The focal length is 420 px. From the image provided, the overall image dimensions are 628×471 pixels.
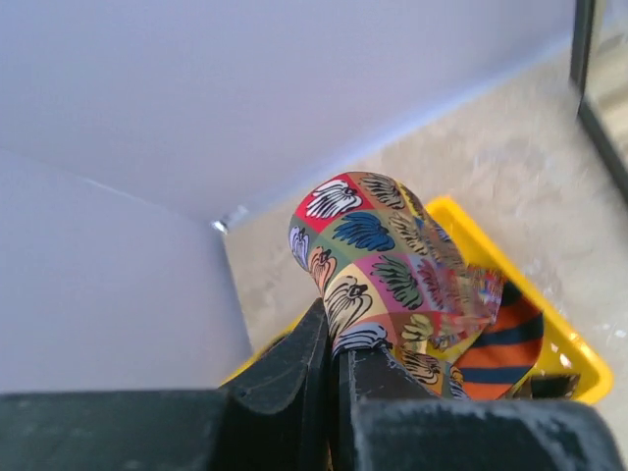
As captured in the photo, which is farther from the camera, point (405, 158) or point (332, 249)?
point (405, 158)

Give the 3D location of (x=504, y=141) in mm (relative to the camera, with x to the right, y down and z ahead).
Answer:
(239, -117, 506)

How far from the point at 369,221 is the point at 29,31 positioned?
1.124 ft

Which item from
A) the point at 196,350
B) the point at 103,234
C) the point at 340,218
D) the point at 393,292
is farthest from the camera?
the point at 196,350

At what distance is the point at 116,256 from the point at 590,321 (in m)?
0.523

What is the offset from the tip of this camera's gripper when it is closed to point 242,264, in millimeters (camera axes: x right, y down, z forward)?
(-113, 18, 500)

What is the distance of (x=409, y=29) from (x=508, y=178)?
210 millimetres

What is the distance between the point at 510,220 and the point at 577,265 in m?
0.088

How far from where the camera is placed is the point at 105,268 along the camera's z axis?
477mm

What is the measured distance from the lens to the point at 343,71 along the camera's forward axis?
0.452 m

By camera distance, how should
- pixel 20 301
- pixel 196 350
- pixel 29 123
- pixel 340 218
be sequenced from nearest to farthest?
1. pixel 340 218
2. pixel 20 301
3. pixel 29 123
4. pixel 196 350

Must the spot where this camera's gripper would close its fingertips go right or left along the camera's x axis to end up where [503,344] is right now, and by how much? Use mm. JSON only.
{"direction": "right", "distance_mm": 192}

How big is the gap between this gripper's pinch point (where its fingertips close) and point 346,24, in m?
0.337

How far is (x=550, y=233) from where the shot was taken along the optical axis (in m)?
0.458

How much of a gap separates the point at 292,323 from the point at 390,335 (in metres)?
0.486

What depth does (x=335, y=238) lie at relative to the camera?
13.4cm

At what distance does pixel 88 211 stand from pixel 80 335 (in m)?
0.143

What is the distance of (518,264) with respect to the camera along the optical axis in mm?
467

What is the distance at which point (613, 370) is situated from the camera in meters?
0.401

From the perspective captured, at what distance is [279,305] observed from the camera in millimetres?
602

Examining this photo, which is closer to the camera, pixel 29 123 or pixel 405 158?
pixel 29 123

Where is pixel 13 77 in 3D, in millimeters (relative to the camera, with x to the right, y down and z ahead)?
(-243, -129, 371)

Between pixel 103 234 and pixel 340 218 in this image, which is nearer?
pixel 340 218

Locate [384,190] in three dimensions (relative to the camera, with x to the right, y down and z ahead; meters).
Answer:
(0.025, -0.016, 0.146)

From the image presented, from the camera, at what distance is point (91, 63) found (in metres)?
0.376

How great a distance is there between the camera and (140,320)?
0.487 meters

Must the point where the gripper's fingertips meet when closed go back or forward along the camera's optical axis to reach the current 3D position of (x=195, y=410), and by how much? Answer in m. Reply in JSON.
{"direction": "back", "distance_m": 0.114}
